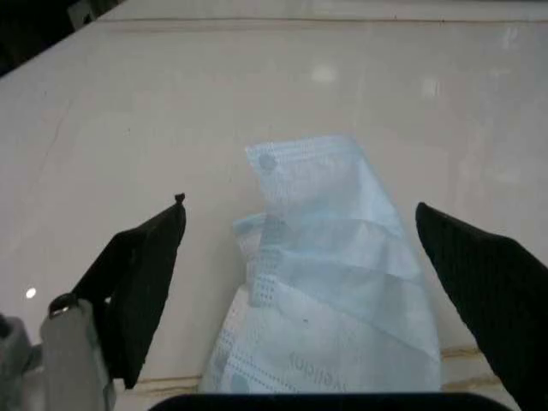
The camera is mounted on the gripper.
Give the depth of pixel x=511, y=49 relative to the camera.
=> roughly 10.2 inches
As seen in the photo, which lies farther from the camera: pixel x=247, y=57 or pixel x=187, y=360?
=> pixel x=247, y=57
Give me the direct distance from pixel x=188, y=306 to pixel x=187, y=360.
=> roughly 0.8 inches
Distance of pixel x=290, y=134 from the lens?
=> roughly 8.2 inches
From this vantage point, how far off is pixel x=188, y=306?
=> roughly 5.3 inches
Ranking pixel x=105, y=220 and pixel x=197, y=372 by distance from the camera, which comes out farther?
=> pixel x=105, y=220
